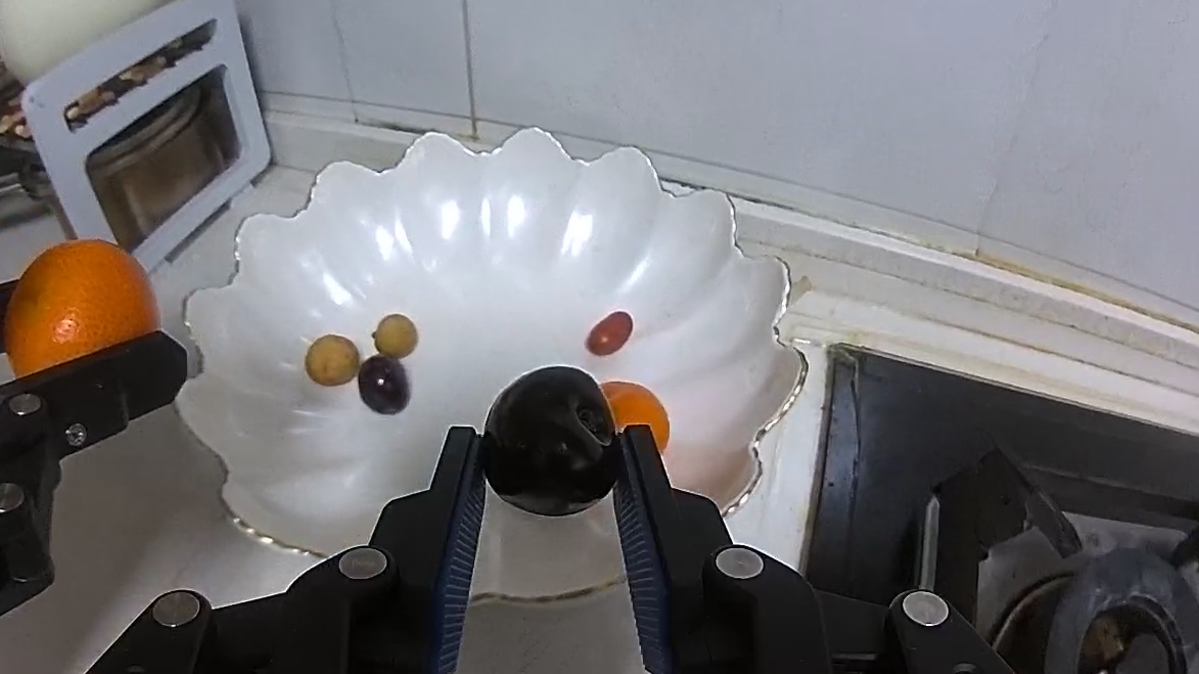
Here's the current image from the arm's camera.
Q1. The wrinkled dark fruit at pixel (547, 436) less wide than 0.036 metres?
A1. yep

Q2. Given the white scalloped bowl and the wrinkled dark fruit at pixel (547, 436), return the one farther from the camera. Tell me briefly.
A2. The white scalloped bowl is farther.

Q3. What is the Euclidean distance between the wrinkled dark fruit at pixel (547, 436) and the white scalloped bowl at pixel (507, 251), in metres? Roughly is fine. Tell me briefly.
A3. It comes to 0.27 metres.

